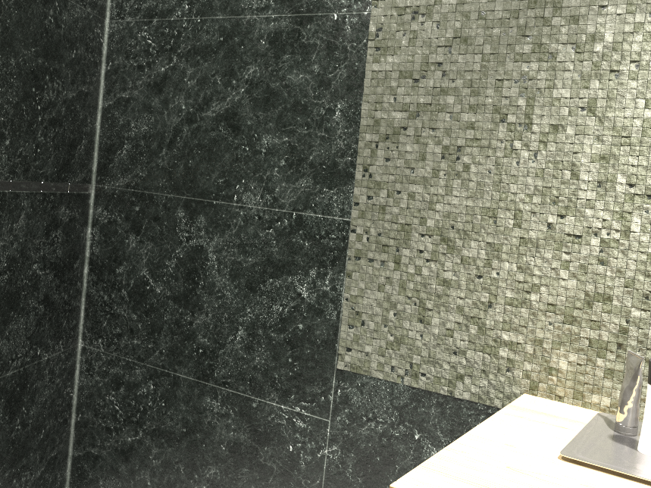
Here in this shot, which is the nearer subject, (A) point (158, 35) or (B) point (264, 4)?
(B) point (264, 4)

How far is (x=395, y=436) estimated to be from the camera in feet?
5.59

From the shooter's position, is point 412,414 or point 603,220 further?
point 412,414

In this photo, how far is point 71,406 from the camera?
7.92 feet

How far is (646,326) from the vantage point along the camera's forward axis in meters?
1.34

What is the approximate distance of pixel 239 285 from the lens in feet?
6.56

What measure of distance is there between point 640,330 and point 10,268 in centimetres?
167

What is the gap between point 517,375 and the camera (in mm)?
1509

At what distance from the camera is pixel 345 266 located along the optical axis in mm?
1786

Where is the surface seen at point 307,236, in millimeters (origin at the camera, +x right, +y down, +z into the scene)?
(-48, -20, 1856)

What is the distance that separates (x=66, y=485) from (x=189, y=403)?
671 mm

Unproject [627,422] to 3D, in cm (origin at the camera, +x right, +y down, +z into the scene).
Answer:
(59, 35, 125)

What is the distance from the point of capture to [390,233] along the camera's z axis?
5.58 feet

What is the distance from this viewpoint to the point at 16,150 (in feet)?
6.33

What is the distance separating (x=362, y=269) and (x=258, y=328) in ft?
1.31

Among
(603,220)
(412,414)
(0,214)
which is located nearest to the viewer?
(603,220)

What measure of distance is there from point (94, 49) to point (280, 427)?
1353mm

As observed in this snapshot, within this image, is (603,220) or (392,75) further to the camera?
(392,75)

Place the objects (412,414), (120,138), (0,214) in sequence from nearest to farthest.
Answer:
(412,414)
(0,214)
(120,138)

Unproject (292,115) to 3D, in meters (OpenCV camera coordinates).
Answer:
(-0.09, -0.36, 1.88)

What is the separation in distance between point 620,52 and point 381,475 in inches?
46.8

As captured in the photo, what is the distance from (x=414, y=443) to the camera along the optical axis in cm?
167

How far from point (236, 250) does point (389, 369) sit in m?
0.60
